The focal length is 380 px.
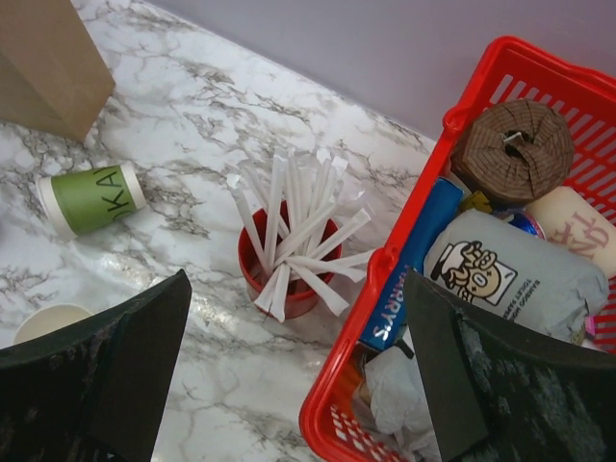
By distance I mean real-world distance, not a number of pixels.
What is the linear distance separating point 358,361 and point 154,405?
0.873 ft

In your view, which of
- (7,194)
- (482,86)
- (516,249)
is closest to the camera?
(516,249)

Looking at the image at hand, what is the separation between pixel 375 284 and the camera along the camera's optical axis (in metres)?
0.289

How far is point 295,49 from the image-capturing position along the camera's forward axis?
622 mm

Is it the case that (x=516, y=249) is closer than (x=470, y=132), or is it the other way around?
(x=516, y=249)

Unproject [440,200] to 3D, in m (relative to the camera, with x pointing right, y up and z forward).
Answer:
(0.132, 0.033, 0.385)

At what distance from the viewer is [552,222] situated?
1.539 ft

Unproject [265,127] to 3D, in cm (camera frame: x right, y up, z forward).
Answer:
(-7.4, 17.1, 61.4)

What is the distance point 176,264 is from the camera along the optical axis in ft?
1.712

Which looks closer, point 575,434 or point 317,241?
point 575,434

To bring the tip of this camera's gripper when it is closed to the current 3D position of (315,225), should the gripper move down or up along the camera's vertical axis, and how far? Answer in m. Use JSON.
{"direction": "up", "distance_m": 0.027}

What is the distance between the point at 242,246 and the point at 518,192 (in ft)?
0.918

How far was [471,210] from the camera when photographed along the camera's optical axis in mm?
364

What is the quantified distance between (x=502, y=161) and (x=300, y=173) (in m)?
0.198

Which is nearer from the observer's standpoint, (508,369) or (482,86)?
(508,369)

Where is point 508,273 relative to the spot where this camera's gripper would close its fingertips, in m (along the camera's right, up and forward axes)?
(0.166, -0.013, 0.153)

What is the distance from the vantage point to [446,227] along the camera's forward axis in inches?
13.83

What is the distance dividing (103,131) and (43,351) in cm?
59.9

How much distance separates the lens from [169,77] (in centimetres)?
62.8

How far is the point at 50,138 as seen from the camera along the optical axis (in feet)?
1.862

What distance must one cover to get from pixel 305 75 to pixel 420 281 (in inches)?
23.78

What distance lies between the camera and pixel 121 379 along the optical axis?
0.096m

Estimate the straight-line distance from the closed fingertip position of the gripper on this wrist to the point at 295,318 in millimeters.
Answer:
375

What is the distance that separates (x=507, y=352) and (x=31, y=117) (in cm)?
66.4

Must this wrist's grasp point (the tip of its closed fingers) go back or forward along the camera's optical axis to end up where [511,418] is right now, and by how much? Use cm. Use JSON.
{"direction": "back", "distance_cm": 7.8}

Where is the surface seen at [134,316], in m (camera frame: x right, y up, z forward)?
(-0.048, -0.023, 0.103)

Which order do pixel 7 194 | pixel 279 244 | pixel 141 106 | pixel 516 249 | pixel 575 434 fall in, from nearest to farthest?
pixel 575 434 < pixel 516 249 < pixel 279 244 < pixel 7 194 < pixel 141 106
